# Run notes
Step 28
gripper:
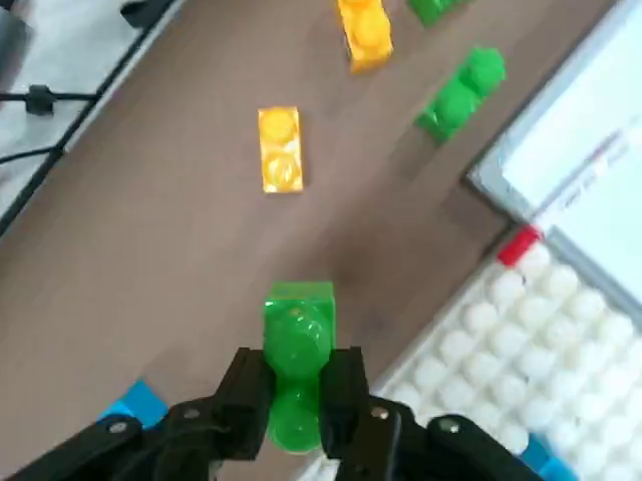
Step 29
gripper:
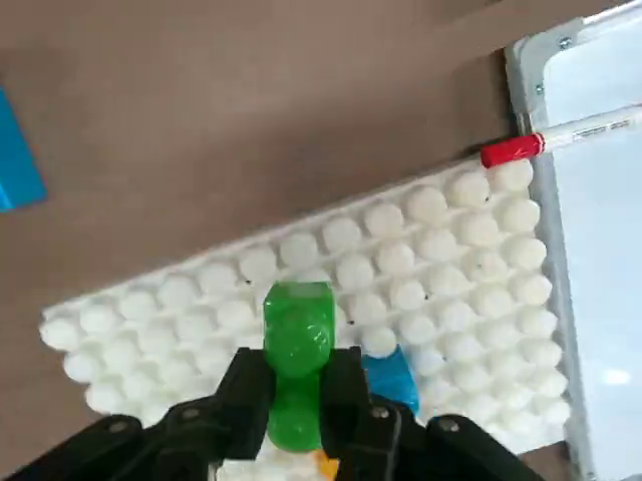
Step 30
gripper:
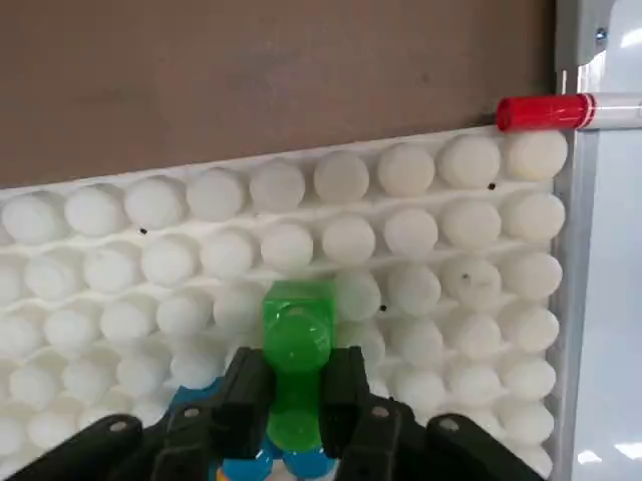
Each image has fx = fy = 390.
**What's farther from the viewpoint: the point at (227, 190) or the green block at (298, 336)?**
The point at (227, 190)

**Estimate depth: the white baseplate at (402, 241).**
20 cm

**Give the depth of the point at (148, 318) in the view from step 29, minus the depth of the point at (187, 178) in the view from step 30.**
9 cm

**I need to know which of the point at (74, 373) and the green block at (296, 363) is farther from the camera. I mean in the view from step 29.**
The point at (74, 373)

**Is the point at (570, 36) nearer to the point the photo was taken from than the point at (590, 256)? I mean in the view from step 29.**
Yes

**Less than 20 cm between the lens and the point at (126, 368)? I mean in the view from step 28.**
No

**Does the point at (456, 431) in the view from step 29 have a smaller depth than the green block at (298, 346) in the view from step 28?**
Yes

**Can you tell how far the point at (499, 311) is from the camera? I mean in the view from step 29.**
30 cm

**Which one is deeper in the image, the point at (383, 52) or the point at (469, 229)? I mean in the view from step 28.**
The point at (469, 229)

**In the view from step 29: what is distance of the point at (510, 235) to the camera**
28 cm

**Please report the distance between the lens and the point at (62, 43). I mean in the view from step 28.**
33 cm

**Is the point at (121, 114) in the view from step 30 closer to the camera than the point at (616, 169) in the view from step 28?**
Yes

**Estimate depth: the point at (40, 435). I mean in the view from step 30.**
23 cm

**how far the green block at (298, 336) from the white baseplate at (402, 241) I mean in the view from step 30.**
9 cm

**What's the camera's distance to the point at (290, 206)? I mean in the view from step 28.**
34 cm

